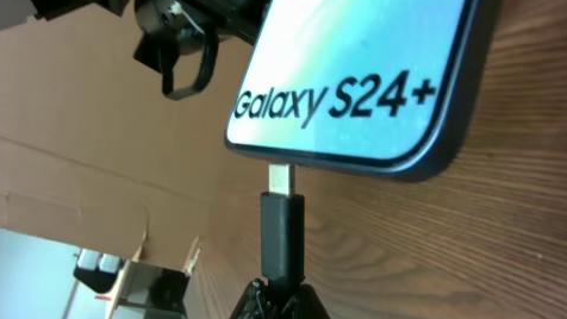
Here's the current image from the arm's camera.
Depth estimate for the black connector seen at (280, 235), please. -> 3.5 inches
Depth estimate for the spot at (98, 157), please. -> 27.4 inches
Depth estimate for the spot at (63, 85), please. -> 26.2 inches
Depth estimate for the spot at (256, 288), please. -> 3.3 inches
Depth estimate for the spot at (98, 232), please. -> 27.8 inches
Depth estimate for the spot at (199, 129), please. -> 29.9 inches
